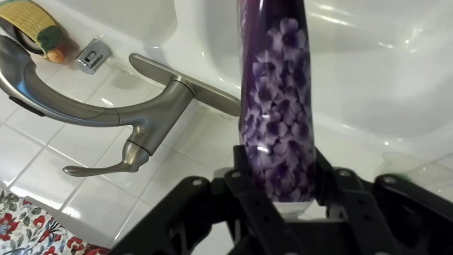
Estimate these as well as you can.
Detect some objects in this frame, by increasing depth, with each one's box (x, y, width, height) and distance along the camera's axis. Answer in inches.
- floral cloth: [0, 191, 109, 64]; 15.9 in
- white sink: [35, 0, 418, 172]; 16.2 in
- brushed metal faucet: [0, 36, 194, 140]; 17.3 in
- yellow ceramic sponge holder: [0, 0, 66, 63]; 20.3 in

